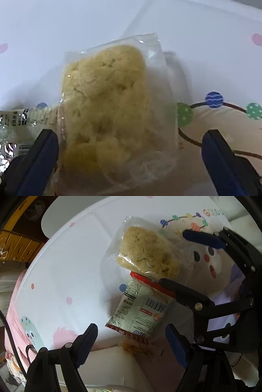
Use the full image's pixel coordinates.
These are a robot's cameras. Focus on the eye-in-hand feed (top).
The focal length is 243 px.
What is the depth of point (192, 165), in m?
0.133
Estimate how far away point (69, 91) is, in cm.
14.5
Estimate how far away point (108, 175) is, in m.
0.116
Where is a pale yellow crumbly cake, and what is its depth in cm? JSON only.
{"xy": [113, 113], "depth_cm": 13.0}
